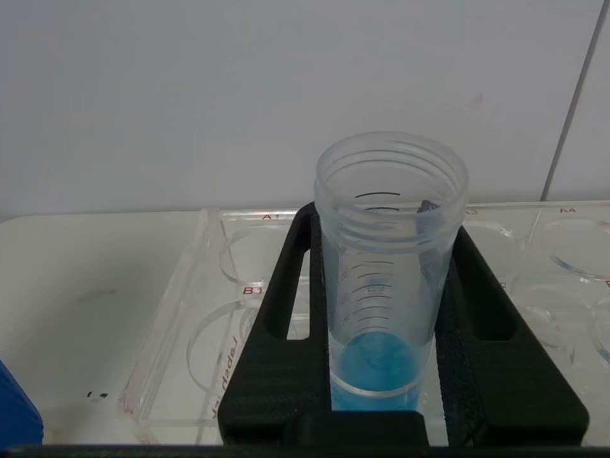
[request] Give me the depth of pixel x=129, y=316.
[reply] roughly 239 mm
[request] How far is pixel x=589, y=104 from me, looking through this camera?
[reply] roughly 220 mm
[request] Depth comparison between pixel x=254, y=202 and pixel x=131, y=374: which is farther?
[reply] pixel x=254, y=202
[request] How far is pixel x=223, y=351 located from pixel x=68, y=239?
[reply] roughly 150 mm
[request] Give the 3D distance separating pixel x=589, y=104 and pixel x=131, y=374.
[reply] roughly 287 mm
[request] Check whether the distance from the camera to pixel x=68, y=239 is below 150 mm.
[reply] nope
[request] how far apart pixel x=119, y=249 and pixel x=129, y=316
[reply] roughly 61 mm
